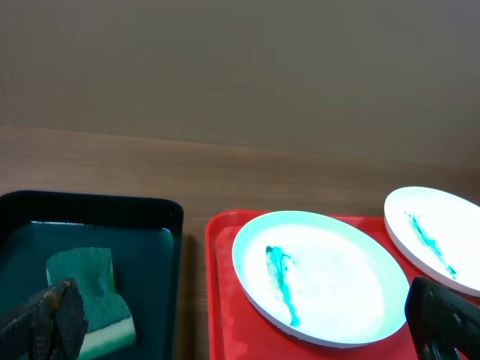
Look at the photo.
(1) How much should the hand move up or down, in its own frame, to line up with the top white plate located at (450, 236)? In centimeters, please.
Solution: 18.9 cm down
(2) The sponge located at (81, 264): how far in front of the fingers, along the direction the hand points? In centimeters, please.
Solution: 14.4 cm
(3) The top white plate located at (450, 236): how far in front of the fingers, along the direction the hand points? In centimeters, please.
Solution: 29.1 cm
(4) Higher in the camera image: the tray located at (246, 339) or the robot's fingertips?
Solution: the robot's fingertips
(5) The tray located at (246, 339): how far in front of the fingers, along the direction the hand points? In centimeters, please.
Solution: 11.5 cm
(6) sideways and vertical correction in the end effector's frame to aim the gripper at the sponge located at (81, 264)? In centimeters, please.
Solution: 13.9 cm to the left and 11.2 cm down
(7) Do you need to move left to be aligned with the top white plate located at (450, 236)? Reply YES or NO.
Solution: NO
